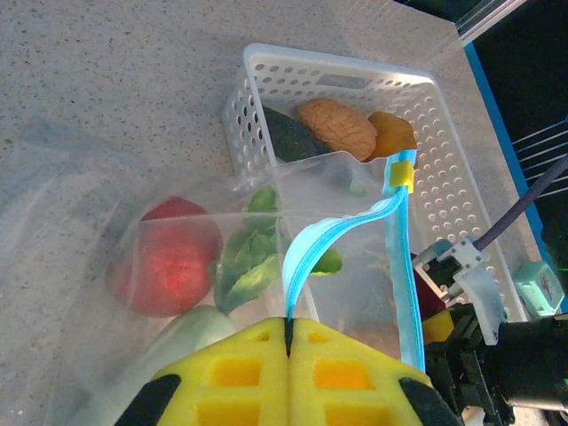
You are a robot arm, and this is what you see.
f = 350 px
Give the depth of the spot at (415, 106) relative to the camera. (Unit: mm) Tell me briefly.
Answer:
Depth: 425 millimeters.
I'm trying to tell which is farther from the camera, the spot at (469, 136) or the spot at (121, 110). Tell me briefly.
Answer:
The spot at (469, 136) is farther.
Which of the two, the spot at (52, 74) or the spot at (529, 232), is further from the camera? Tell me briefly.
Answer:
The spot at (529, 232) is further away.
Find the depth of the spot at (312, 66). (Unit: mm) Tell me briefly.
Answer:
I'd estimate 313 millimeters.
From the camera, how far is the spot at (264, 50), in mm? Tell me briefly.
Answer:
280 millimeters, roughly.
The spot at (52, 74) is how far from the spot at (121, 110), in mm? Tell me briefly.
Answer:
Estimated: 55 millimeters.
